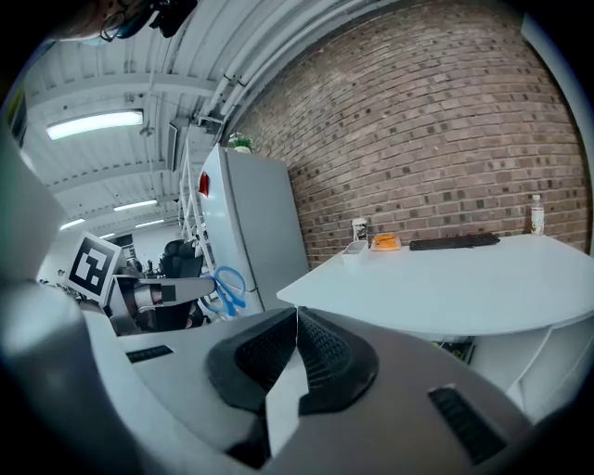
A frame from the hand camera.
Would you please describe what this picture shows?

The picture shows a wide-angle view past black gripper fingers of an indoor workspace with a white table, a brick wall, a tall grey cabinet and a robotic arm near blue-handled scissors.

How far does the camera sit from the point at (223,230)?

75.2cm

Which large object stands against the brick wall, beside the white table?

A grey cabinet resembling a refrigerator stands next to the white table.

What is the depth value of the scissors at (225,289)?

19.7cm

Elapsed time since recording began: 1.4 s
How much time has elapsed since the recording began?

The elapsed time since the recording began is 1.4 seconds.

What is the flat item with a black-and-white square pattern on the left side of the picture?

A fiducial marker

